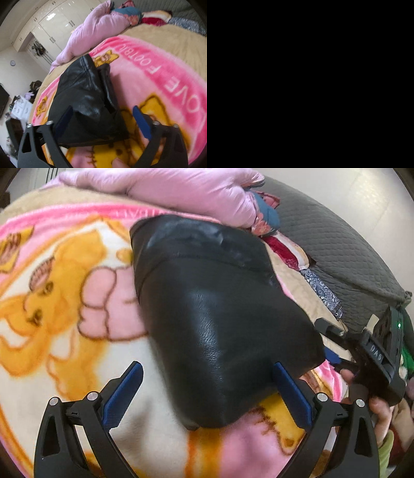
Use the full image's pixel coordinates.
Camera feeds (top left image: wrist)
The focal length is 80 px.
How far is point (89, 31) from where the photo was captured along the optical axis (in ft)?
1.859

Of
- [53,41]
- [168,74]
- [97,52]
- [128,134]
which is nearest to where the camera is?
[128,134]

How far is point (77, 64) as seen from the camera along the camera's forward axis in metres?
0.240

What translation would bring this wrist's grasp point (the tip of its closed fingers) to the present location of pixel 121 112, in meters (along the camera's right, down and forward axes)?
(0.045, 0.032, 0.052)

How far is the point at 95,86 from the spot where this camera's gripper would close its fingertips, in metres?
0.055

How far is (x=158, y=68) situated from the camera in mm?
191

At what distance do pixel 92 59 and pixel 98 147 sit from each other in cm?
24.0

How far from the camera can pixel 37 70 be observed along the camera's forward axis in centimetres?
244.3

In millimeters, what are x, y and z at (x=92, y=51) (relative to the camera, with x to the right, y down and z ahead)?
(-77, -243, 542)

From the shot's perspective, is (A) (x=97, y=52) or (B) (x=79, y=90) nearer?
(B) (x=79, y=90)

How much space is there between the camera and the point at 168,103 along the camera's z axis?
0.123 meters

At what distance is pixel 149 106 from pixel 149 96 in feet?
0.085

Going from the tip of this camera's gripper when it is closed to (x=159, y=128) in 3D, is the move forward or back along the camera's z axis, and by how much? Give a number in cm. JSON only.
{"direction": "back", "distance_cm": 7.3}

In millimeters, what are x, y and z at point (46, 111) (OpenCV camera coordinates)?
(-396, 186, 431)

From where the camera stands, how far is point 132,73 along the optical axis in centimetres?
23.5

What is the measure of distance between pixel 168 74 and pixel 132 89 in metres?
0.115

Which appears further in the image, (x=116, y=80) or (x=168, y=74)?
(x=116, y=80)

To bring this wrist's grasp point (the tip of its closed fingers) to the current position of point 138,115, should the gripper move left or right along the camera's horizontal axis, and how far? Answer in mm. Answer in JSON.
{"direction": "right", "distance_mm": 46}

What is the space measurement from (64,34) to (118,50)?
246.3 centimetres

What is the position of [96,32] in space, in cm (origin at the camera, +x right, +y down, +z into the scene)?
(-6.0, -45.3, 58.2)

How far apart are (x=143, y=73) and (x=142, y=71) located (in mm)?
12

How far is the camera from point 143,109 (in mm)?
154

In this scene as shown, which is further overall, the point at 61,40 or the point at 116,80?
the point at 61,40

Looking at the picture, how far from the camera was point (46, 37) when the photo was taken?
5.730 ft

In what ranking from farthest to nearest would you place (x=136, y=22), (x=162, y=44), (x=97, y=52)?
(x=136, y=22), (x=97, y=52), (x=162, y=44)

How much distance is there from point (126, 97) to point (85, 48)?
0.685 metres

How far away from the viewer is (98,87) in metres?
0.168
